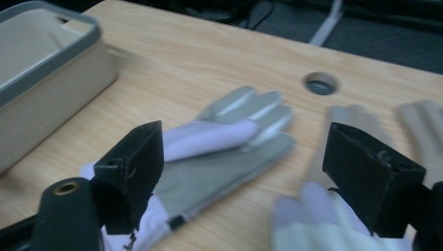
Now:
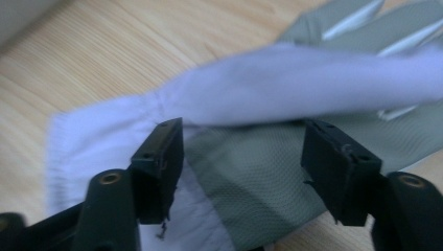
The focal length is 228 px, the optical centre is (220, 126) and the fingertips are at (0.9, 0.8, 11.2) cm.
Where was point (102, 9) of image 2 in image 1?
[106, 108]
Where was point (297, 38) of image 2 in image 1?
[203, 117]
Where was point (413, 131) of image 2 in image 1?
[256, 156]
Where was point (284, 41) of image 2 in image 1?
[198, 119]
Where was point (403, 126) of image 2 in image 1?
[252, 154]
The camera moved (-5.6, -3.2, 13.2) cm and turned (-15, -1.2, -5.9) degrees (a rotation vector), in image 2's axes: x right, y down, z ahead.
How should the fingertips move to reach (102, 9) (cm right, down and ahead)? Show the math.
Match in image 1: (106, 108)
Lens distortion: small, but there's too little parallax to triangulate reliably
Depth by eye ≈ 18.9 cm
Right of the camera ≈ -9.9 cm
Down from the camera ≈ -9.8 cm
From the fingertips = (right, down, depth) − fingertips = (-9.9, -9.8, 18.9) − (0.9, 0.8, 11.2) = (-10.8, -10.6, 7.7) cm
Is that point where the fingertips would close? no
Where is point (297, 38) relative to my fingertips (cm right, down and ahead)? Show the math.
Match in image 1: (203, 117)
Lens distortion: small
Corrected for the turn = (203, 117) rotated by (15, 1.2, 5.9) degrees = (211, 54)
Shift in x = 211 − 297 = -86 px
Pixels from centre = 211 − 220 = -9 px
Depth = (focal length × move right − pixels from centre × move ahead) / shift = (228 × (-5.6) − (-9) × 13.2) / (-86) = (-1276.8 − (-118.8)) / (-86) = -1158 / (-86) = 13.5 cm
Right of the camera = (x − centre x) × depth / focal length = (297 − 220) × 13.5 / 228 = 4.6 cm
Down from the camera = (y − centre y) × depth / focal length = (38 − 126) × 13.5 / 228 = -5.2 cm
From the fingertips = (right, down, depth) − fingertips = (4.6, -5.2, 13.5) − (0.9, 0.8, 11.2) = (3.7, -6.0, 2.3) cm
Is that point where the fingertips would close? no
